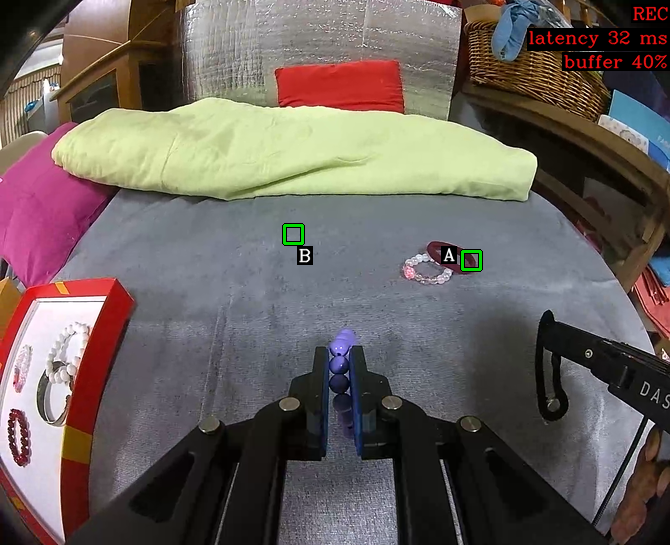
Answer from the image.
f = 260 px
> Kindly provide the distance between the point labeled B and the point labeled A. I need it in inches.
approximately 7.4 inches
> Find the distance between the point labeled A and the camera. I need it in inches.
approximately 9.3 inches
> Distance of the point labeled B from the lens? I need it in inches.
approximately 10.4 inches
